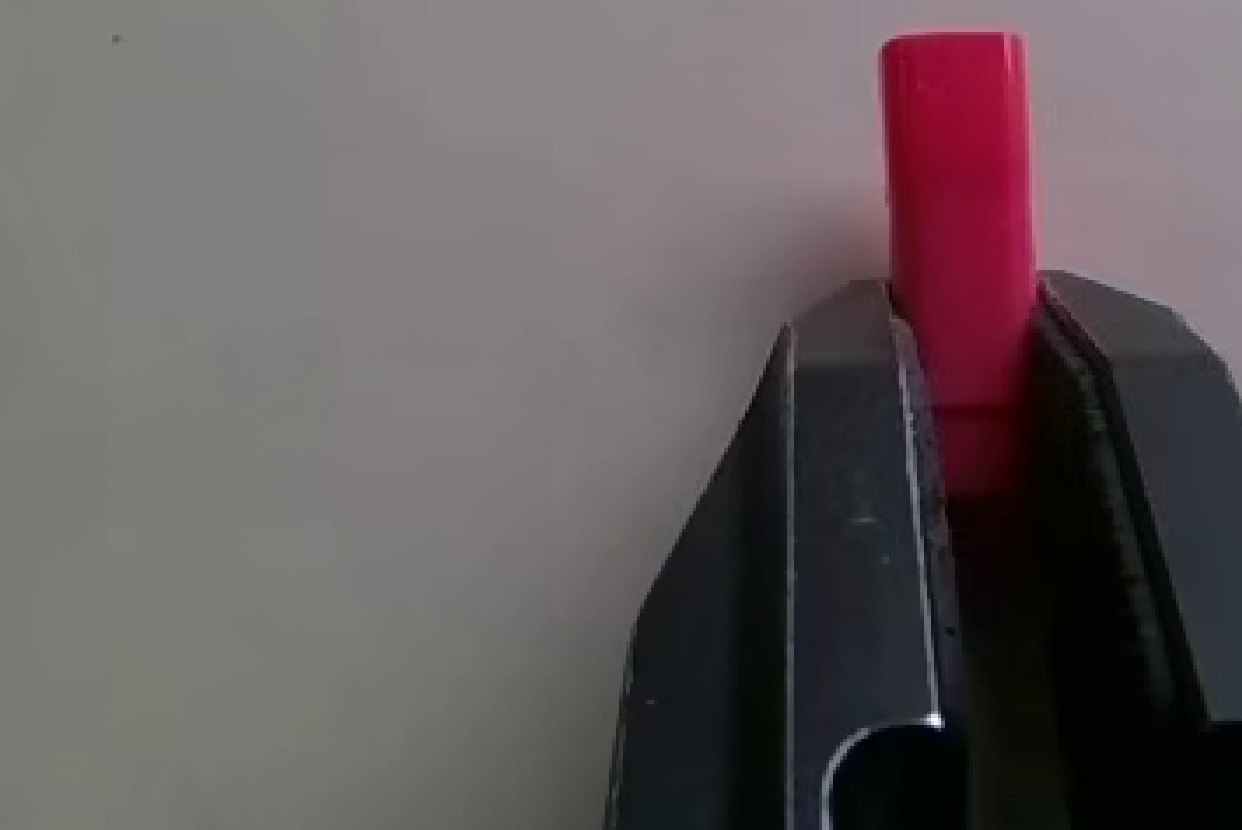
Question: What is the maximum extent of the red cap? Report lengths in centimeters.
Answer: 3.1

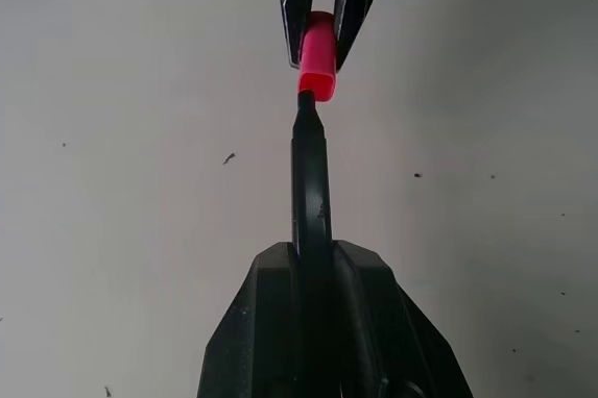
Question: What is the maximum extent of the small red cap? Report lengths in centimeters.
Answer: 2.5

